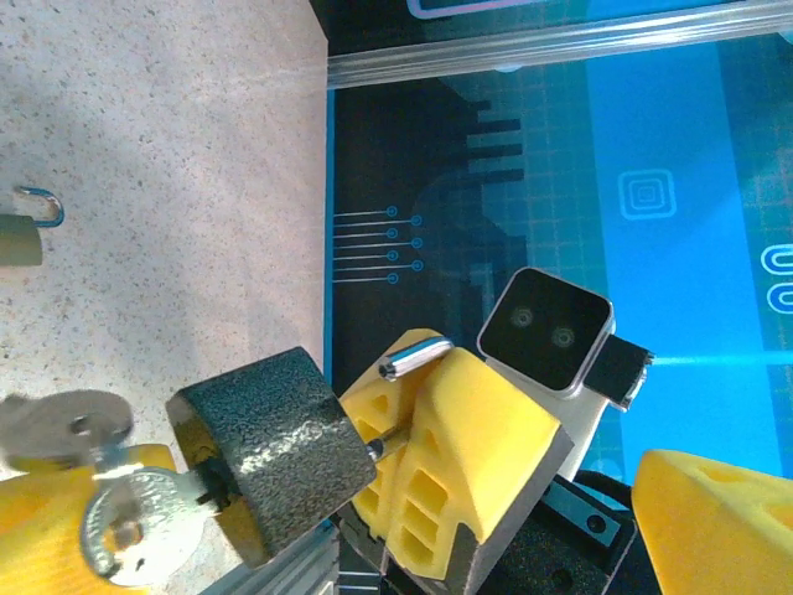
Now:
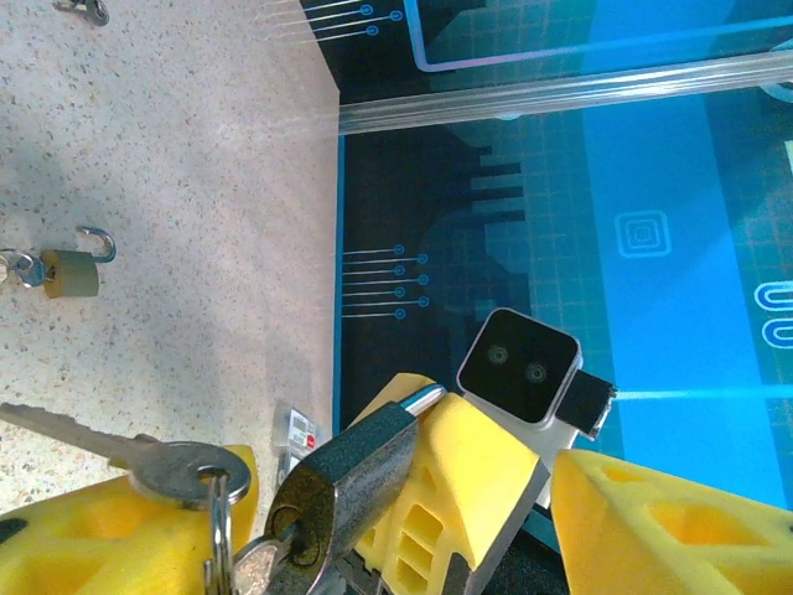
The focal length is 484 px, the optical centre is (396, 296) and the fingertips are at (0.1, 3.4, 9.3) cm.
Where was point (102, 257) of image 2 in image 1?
[48, 221]
